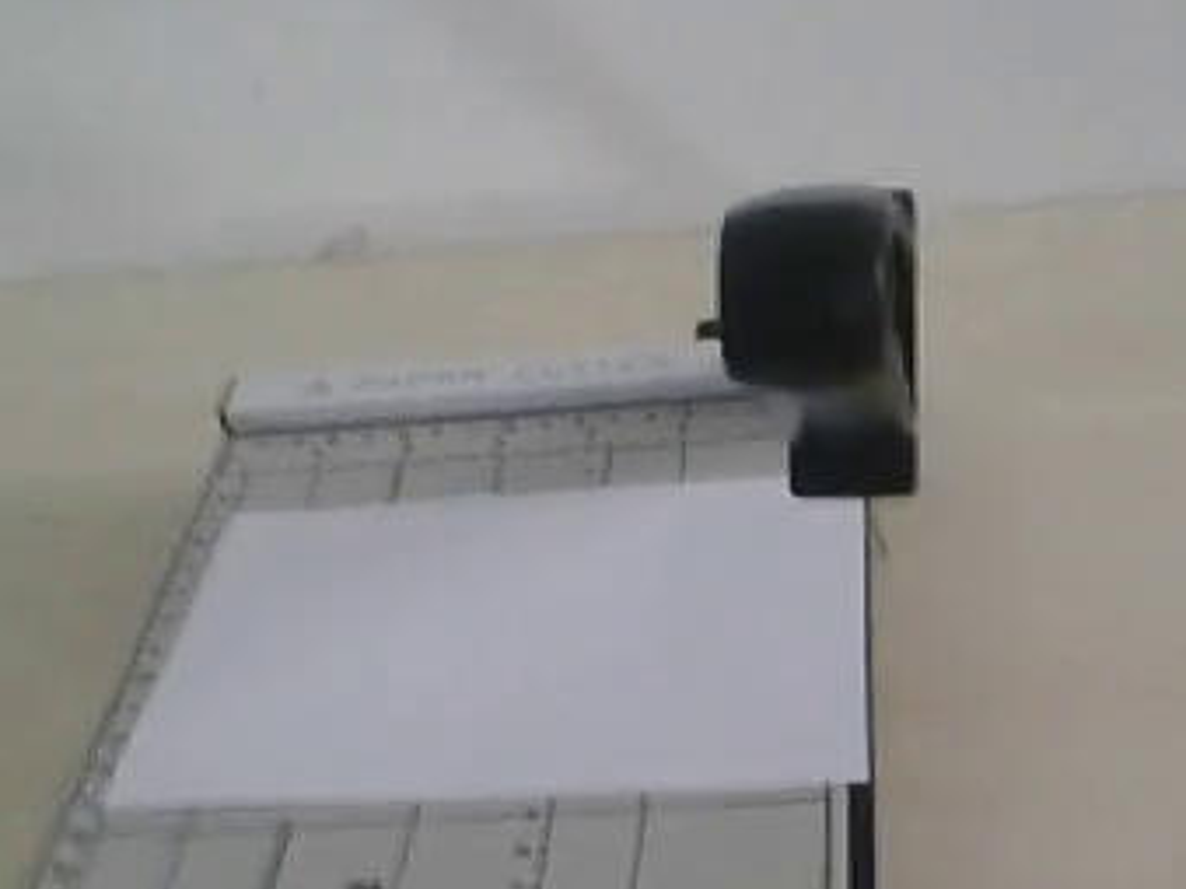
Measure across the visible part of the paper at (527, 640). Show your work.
Real span ≈ 16.4 cm
Edge pixels: (174, 654), (866, 627)
Span in pixels = √((866 − 174)² + (654 − 627)²) = 693 px
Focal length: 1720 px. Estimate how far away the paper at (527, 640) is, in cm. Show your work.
Depth = focal length × real span / span in pixels = 1720 × 16.4 / 693 = 40.7 cm
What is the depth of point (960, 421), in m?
0.504
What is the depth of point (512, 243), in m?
0.609
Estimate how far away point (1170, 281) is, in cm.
54.3
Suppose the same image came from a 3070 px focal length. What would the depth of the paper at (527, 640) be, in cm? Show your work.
Depth = focal length × real span / span in pixels = 3070 × 16.4 / 693 = 72.7 cm
